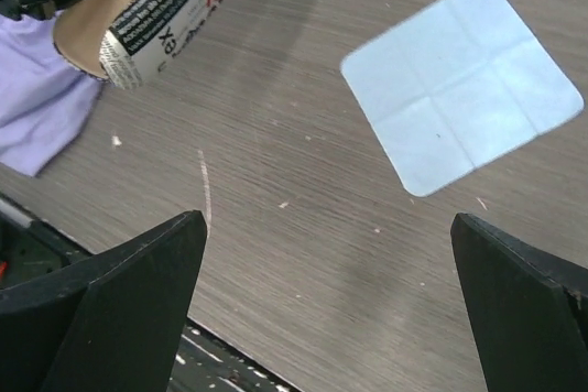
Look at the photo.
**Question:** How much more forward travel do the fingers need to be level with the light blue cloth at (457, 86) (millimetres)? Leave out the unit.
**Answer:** 179

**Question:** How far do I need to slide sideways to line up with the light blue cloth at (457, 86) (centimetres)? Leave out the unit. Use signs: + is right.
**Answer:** 9.7

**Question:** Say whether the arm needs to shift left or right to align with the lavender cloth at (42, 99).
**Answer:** left

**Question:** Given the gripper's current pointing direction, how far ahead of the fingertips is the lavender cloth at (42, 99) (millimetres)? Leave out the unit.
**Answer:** 241

